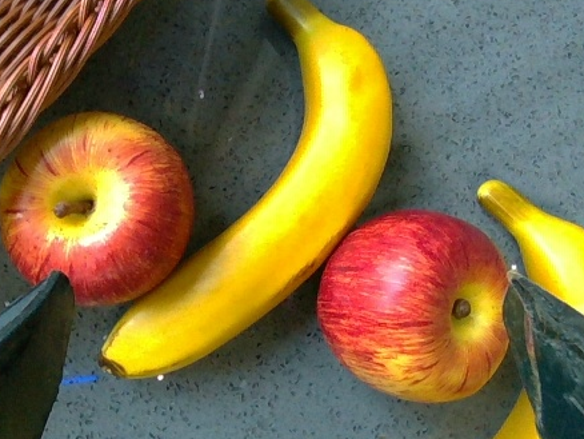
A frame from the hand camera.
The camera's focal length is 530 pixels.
[request] aligned with the apple seen at (x=415, y=282) within 0.039 metres?
1) No 2) Yes
[reply] 1) No
[request] The banana seen at (x=223, y=288) sits on which side of the fingers, left or right?
1) left 2) right
[reply] 1) left
